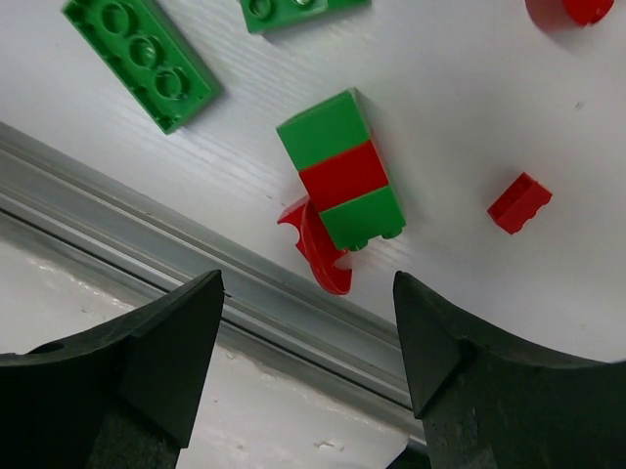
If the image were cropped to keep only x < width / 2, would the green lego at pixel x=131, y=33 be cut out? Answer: no
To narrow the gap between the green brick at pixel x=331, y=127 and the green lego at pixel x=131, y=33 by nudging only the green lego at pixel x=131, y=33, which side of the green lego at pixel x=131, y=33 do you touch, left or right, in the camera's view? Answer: left
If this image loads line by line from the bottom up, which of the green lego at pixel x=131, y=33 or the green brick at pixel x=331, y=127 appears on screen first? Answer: the green brick
